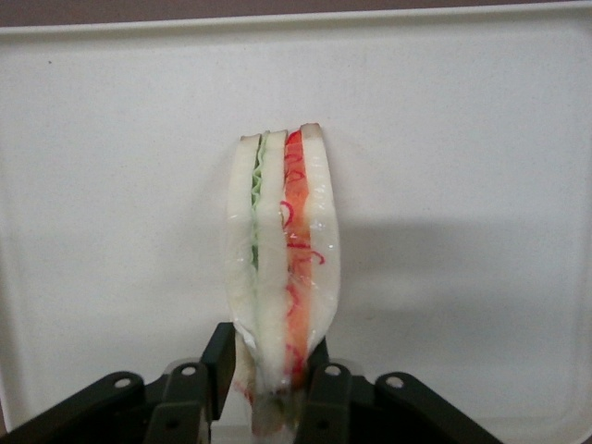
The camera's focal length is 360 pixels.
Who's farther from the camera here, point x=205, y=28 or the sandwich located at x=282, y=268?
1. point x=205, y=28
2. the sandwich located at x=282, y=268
1
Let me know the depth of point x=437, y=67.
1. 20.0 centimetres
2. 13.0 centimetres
1
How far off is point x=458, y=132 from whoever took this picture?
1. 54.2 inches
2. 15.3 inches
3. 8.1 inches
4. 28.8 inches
3
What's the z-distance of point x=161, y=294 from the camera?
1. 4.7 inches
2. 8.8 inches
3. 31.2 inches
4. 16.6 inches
2
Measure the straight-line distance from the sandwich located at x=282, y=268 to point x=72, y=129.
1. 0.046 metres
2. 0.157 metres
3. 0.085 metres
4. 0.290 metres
2
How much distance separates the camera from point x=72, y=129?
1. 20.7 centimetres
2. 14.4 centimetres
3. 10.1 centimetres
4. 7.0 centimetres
1
